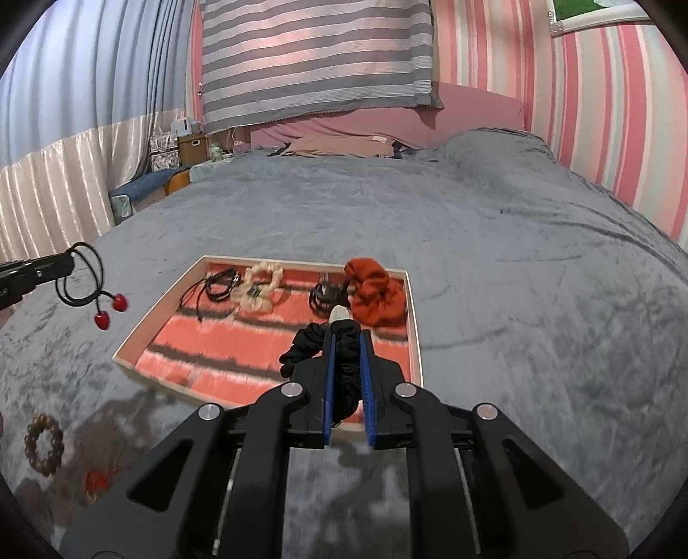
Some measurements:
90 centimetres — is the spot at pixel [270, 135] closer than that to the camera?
no
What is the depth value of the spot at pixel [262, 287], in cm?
approximately 36.5 centimetres
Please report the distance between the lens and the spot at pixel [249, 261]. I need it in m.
approximately 0.398 metres
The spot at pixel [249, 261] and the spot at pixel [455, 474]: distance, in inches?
approximately 15.8 inches
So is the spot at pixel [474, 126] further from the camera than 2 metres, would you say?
no
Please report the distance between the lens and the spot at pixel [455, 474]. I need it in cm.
approximately 4.1 centimetres
